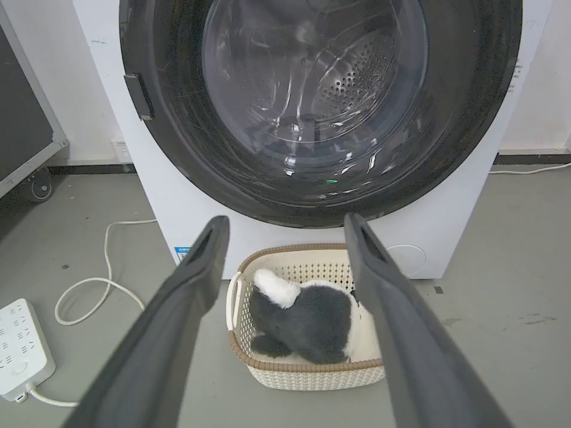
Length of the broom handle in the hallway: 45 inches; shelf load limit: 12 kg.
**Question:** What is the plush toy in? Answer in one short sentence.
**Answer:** The plush toy is in a woven-looking basket.

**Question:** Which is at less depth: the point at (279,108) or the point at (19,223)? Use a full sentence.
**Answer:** Of the point at (279,108) and the point at (19,223), nearest the camera position is the point at (279,108).

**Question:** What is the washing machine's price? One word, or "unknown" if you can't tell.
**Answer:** Unknown

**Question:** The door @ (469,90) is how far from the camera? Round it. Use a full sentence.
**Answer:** The door @ (469,90) is at a depth of 35 centimetres.

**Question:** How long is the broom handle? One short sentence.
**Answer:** The broom handle is 45 inches long.

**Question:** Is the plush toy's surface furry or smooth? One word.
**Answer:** Furry

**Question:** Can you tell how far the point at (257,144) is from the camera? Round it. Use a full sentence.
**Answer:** The depth of the point at (257,144) is 49 centimetres.

